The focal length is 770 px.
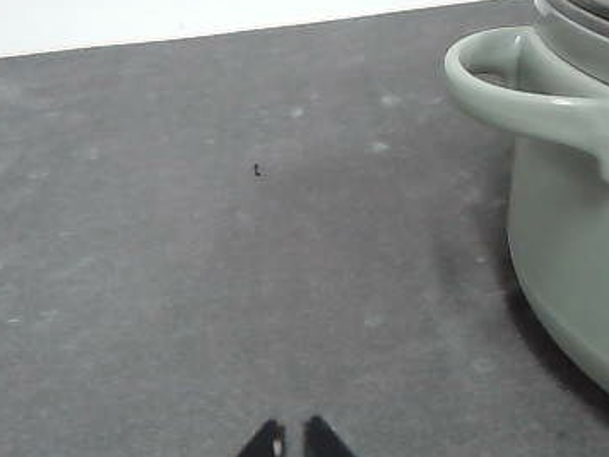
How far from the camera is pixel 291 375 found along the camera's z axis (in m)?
0.313

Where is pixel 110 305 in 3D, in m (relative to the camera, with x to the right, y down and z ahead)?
(-0.092, 0.037, 0.368)

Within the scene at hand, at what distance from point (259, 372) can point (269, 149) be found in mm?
215

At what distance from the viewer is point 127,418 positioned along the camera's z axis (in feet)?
0.988

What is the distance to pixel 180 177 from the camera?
479mm

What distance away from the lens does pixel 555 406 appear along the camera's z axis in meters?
0.283

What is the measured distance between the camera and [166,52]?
2.309 ft

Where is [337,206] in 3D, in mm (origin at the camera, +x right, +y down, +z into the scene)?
(18, -12, 428)

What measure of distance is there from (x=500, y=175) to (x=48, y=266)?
0.250m

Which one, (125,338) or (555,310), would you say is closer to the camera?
(555,310)

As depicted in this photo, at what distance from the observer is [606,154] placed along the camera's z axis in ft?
0.700

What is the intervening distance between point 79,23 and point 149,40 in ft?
0.206

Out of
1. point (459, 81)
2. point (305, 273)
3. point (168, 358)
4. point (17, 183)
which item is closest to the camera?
point (459, 81)

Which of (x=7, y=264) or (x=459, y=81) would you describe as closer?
(x=459, y=81)

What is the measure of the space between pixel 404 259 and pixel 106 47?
18.17 inches

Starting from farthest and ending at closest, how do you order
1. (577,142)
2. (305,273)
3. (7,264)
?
(7,264) > (305,273) > (577,142)

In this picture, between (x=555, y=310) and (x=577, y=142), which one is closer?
(x=577, y=142)

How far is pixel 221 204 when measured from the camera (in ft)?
1.458

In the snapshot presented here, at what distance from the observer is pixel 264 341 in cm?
33.3

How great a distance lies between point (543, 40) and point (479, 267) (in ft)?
0.444

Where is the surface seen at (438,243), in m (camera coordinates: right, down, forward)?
(0.067, 0.008, 0.385)

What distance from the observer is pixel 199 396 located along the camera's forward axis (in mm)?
308

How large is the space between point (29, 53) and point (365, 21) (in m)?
0.308
